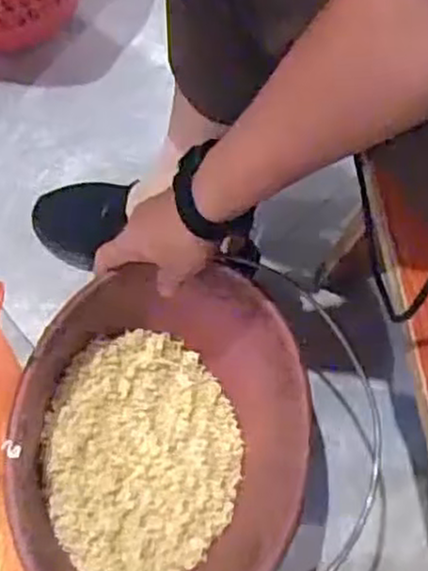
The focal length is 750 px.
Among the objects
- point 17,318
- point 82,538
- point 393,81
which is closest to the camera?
point 393,81

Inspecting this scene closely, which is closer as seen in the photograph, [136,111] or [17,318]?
[17,318]

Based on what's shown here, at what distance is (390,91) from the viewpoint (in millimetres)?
374

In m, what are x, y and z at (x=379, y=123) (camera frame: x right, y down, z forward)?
(0.087, -0.086, 0.396)

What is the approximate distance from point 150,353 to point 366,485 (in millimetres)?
239

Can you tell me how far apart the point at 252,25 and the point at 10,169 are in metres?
0.448

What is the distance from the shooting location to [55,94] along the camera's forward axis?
86.7 cm

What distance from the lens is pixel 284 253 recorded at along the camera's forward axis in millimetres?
821

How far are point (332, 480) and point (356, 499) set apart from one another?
2.7cm

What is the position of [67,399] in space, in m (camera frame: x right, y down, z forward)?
(-0.123, 0.094, 0.636)

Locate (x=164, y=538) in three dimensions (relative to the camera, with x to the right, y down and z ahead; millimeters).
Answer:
(-42, 205, 638)

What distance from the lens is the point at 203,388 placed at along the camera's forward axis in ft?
2.363

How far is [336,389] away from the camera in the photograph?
76.0 cm

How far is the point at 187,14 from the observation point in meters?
0.469

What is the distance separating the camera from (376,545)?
72.6 centimetres

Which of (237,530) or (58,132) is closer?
(237,530)

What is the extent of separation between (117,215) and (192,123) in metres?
0.162

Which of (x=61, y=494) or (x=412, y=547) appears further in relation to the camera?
(x=412, y=547)

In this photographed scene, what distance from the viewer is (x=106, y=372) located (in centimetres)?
65.9

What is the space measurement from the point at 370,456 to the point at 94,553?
0.916 ft

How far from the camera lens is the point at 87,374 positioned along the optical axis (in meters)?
0.649

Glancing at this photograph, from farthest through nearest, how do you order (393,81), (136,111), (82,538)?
(136,111) > (82,538) > (393,81)

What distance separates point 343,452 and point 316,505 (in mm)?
57
